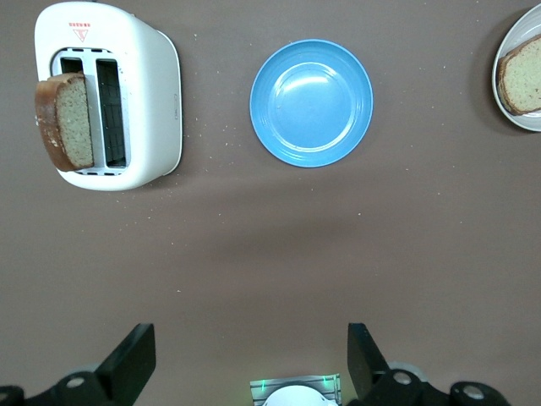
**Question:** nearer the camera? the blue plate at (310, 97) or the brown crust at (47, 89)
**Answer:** brown crust

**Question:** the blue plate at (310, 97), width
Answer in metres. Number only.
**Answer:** 0.197

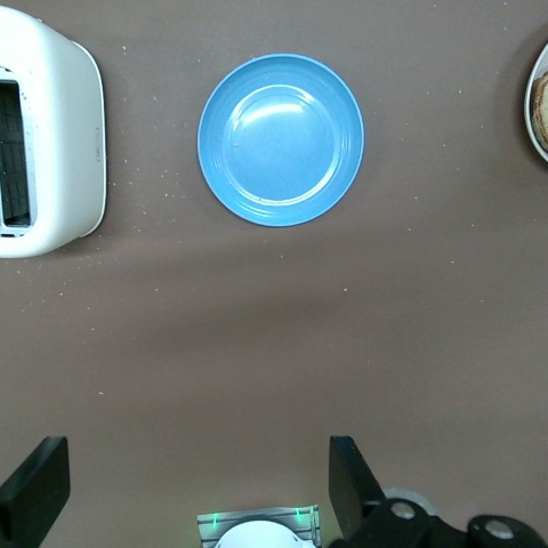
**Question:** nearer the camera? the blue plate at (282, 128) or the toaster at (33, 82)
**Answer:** toaster

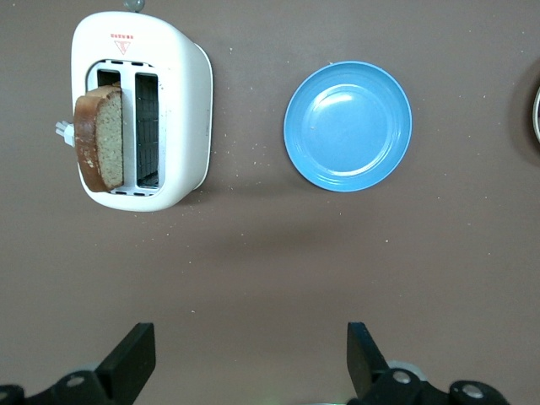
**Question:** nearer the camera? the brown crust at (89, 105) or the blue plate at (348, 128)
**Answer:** brown crust

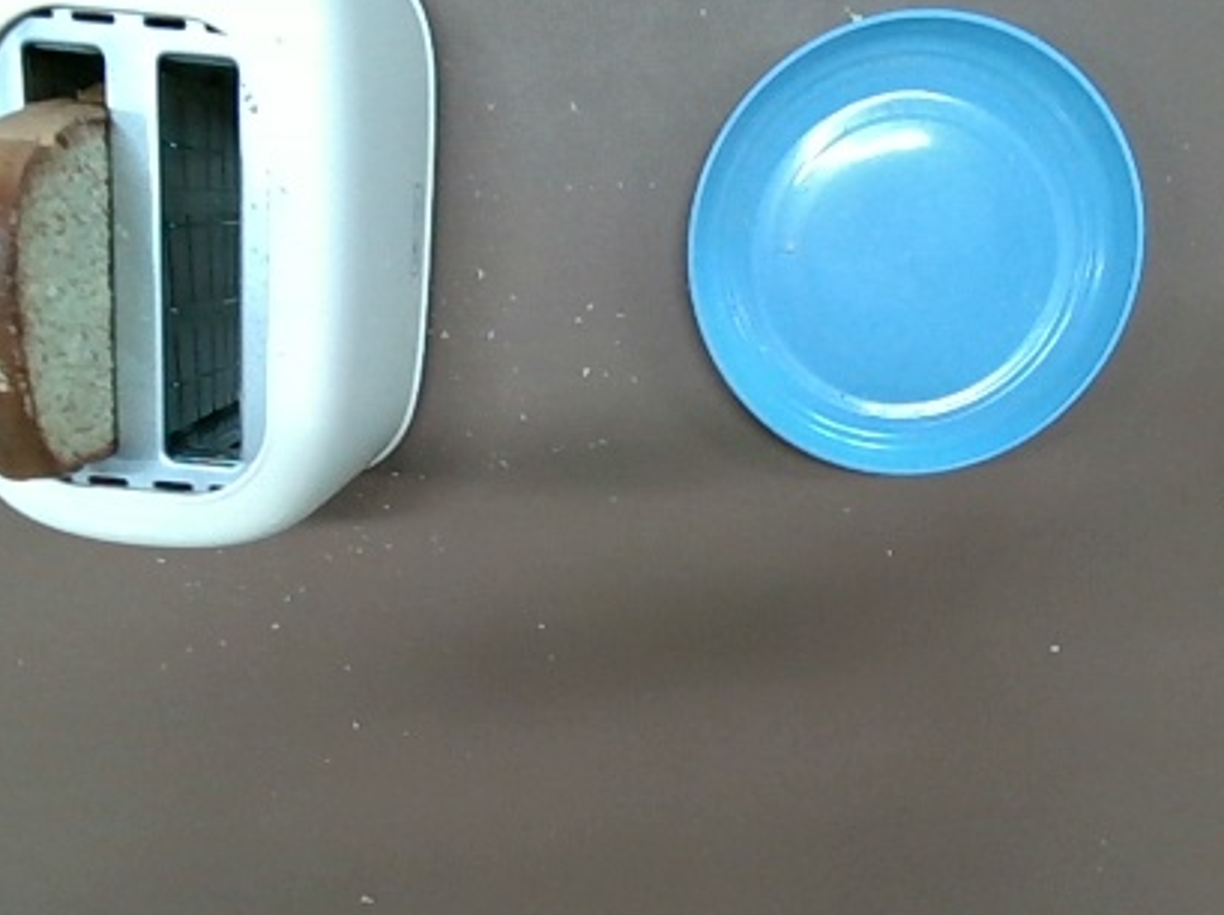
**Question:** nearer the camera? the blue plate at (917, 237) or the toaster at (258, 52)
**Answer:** toaster

